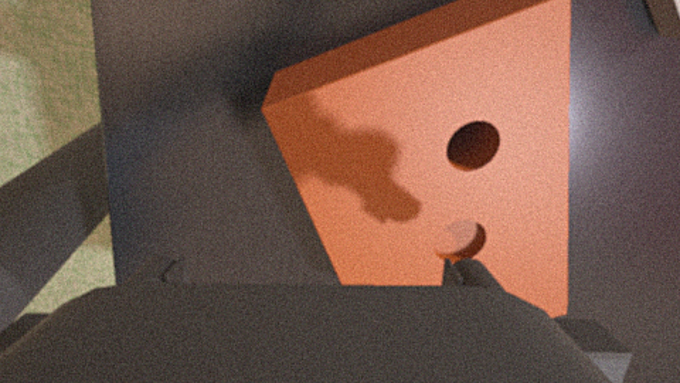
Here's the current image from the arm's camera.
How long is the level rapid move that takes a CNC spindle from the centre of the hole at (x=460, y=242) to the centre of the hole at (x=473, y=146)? 4.5 cm
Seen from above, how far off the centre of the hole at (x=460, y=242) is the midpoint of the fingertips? 6.5 cm
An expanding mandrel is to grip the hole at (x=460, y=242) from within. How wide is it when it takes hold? 2.3 cm
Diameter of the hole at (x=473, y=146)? 2.0 cm
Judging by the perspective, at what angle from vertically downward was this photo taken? 29°
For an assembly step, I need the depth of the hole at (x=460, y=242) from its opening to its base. 0.5 cm
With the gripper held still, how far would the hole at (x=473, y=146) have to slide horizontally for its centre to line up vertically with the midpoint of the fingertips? 7.0 cm
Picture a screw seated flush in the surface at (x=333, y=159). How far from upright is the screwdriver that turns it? 0°
